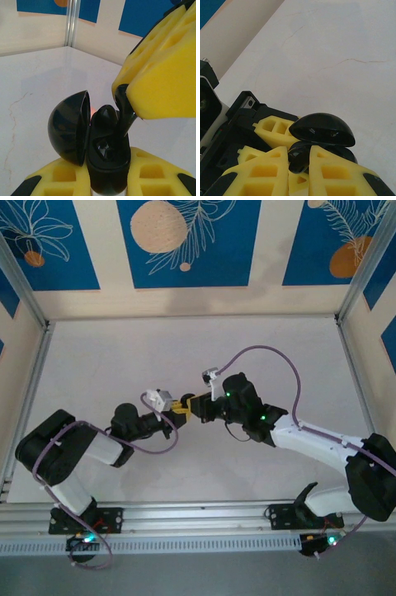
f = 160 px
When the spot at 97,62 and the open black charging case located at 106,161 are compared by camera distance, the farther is the spot at 97,62.
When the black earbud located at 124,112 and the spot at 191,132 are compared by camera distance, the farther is the spot at 191,132.
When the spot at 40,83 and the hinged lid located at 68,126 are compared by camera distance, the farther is the spot at 40,83.
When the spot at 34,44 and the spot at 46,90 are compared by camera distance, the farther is the spot at 34,44.
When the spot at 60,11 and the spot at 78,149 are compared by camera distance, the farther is the spot at 60,11.
